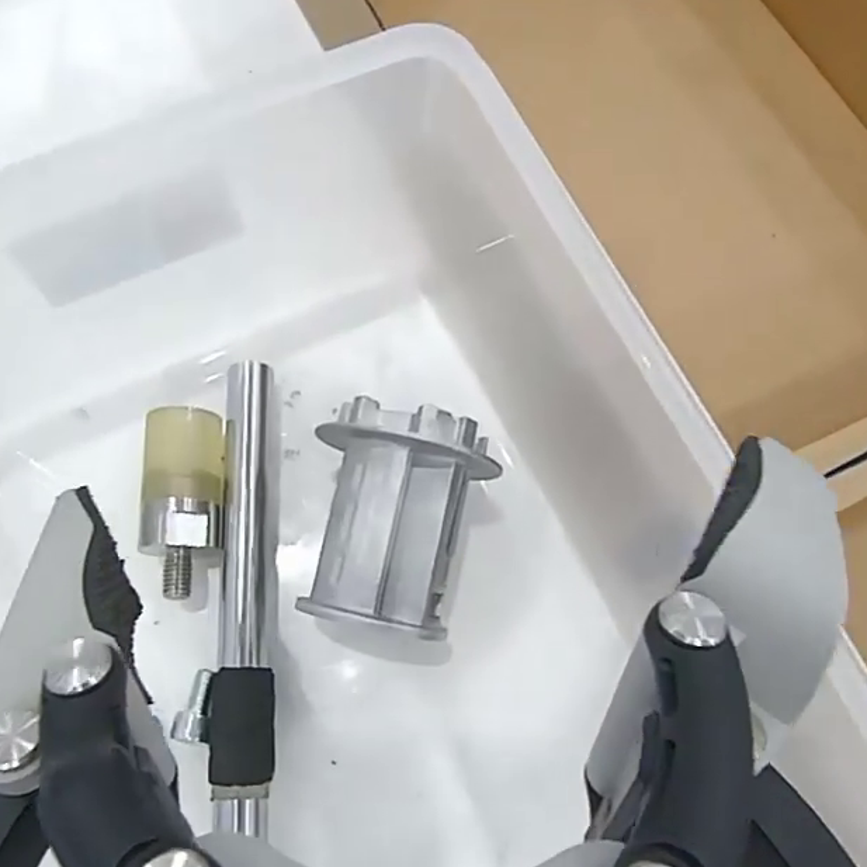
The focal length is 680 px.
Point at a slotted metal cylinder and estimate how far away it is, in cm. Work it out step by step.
Location: (395, 524)
Endpoints: (373, 621), (419, 407)
Size in pixels = √((419 - 373)² + (621 - 407)²) = 219 px
True size ≈ 6.5 cm
Depth = focal length × true size / size in pixels = 680 × 6.5 / 219 = 20.2 cm
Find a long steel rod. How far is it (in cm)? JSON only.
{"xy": [243, 524], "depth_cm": 22.5}
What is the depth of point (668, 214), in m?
0.274
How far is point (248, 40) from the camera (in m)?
0.289
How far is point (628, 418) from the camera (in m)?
0.174
